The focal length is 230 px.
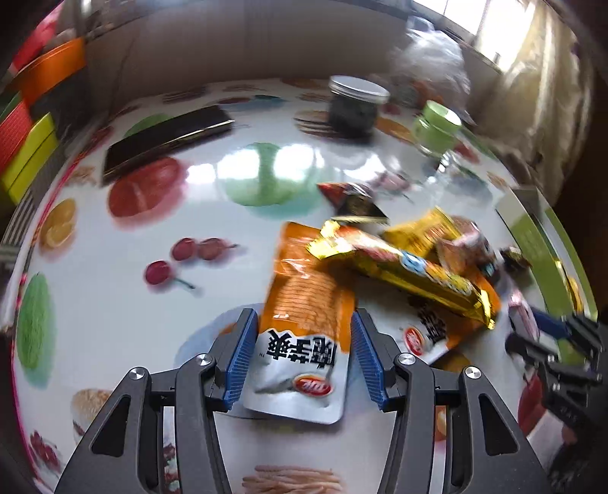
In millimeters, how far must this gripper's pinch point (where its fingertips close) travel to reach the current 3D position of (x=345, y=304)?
26

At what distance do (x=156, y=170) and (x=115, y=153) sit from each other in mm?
85

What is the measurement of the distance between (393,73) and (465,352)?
0.466 meters

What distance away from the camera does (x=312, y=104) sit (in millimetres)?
294

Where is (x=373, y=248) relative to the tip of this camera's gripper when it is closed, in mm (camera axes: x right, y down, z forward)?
(42, -39, 1)

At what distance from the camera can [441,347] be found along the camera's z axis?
0.122 m

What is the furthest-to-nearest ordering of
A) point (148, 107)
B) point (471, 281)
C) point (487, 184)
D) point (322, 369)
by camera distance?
point (148, 107) > point (487, 184) > point (471, 281) > point (322, 369)

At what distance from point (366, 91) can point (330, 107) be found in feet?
0.173

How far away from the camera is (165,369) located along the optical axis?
4.16 inches

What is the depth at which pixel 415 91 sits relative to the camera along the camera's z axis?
0.339 meters

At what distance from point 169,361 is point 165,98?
0.432 meters

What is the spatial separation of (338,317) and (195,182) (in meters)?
0.160

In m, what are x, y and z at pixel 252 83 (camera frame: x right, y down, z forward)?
(-0.090, -0.313, 0.336)

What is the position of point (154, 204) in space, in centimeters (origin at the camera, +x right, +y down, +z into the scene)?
(-12.4, -4.3, 16.6)

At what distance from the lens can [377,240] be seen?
0.452ft

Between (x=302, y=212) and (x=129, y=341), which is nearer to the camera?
(x=129, y=341)

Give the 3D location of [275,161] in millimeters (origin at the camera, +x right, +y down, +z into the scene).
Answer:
(-25, -87, 205)

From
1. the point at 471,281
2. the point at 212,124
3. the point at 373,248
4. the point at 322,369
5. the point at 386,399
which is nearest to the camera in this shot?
the point at 386,399

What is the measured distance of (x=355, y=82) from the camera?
22.4 cm

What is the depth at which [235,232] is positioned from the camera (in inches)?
6.27

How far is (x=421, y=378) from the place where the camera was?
0.064 metres

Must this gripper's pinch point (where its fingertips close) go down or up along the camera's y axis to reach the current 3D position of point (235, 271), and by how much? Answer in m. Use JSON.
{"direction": "up", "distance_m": 0.024}

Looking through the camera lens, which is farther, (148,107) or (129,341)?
(148,107)

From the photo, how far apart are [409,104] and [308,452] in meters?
0.531

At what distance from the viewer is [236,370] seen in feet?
0.252

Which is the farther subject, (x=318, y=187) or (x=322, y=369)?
(x=318, y=187)

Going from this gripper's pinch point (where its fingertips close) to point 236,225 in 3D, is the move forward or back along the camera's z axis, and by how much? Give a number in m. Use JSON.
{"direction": "forward", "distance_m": 0.032}
